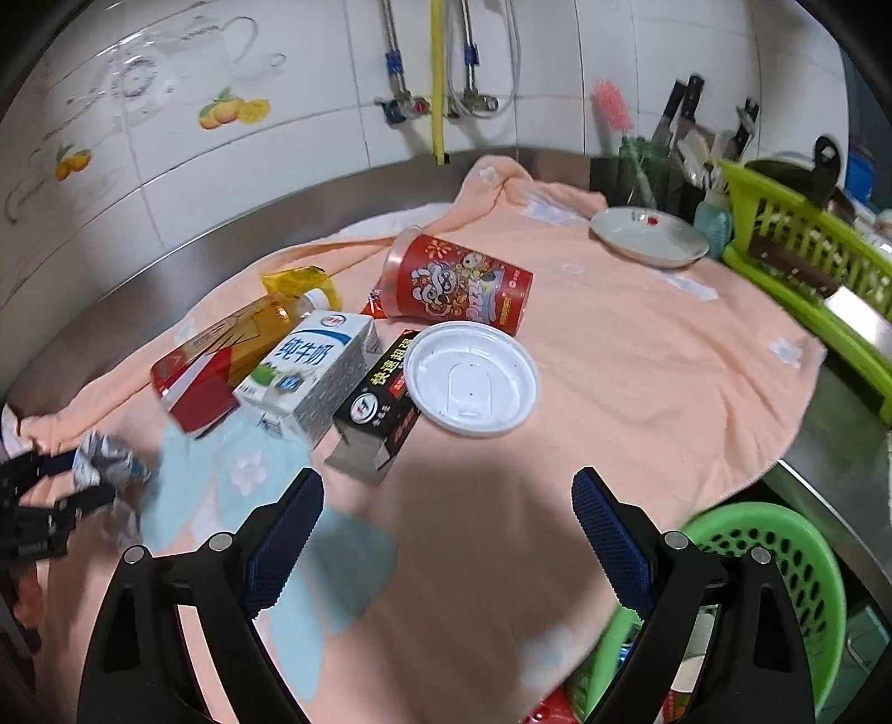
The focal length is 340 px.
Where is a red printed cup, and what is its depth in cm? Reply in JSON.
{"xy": [435, 280], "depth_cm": 26.6}
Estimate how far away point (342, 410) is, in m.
0.224
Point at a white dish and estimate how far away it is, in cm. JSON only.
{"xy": [648, 237], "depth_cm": 42.1}
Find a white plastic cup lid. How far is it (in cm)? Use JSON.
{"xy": [472, 378], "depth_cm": 22.8}
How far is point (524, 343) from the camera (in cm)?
28.2
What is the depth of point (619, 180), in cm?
47.7
